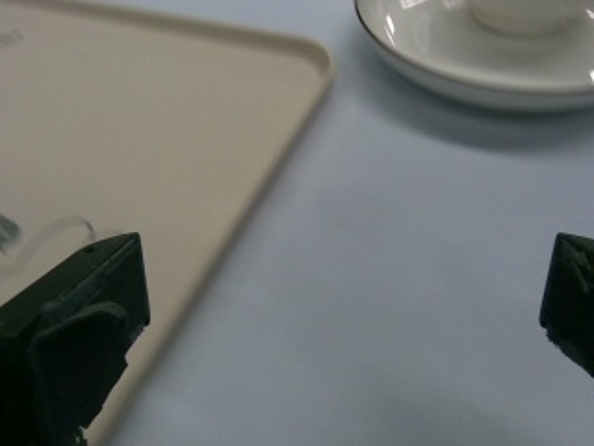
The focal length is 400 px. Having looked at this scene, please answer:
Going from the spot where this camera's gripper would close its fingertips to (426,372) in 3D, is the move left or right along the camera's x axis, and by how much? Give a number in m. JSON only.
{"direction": "right", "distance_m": 0.034}

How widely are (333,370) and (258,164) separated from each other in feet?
0.349

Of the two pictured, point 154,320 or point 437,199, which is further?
point 437,199

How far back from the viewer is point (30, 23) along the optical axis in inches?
12.42

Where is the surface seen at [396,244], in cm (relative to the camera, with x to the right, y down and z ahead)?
(4.3, 0.9, 17.4)

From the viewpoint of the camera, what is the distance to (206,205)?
191mm

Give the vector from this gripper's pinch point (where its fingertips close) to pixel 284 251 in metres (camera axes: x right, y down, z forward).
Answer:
(-0.017, 0.006, 0.064)

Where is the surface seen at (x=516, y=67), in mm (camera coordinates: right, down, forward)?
(128, -90, 230)

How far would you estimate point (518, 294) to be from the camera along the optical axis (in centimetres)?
15.5

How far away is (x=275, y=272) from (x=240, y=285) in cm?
1.6

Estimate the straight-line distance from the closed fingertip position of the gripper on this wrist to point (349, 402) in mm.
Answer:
62

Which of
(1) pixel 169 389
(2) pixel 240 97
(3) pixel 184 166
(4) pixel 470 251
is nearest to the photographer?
(1) pixel 169 389

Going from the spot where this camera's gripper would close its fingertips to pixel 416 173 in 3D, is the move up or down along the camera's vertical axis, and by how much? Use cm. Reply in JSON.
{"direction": "up", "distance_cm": 3.1}

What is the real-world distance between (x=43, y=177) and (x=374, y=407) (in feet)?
0.644

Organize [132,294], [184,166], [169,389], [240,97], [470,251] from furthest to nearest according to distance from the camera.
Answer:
[240,97] > [184,166] > [470,251] > [169,389] > [132,294]

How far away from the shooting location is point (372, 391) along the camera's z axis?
0.459 feet

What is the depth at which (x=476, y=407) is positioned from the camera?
0.134 metres

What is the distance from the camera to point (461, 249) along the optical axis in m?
0.169

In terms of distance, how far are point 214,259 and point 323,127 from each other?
0.320 ft

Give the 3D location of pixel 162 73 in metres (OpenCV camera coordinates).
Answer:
(-0.086, -0.096, 0.259)

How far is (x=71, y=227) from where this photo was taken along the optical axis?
0.625 ft

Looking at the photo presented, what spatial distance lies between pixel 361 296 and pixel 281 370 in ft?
0.138

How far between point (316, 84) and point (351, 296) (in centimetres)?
13.6

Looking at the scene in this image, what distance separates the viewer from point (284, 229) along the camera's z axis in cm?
18.3

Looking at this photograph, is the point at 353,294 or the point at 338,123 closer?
the point at 353,294

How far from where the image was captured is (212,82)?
0.818ft

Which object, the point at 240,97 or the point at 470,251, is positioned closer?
the point at 470,251
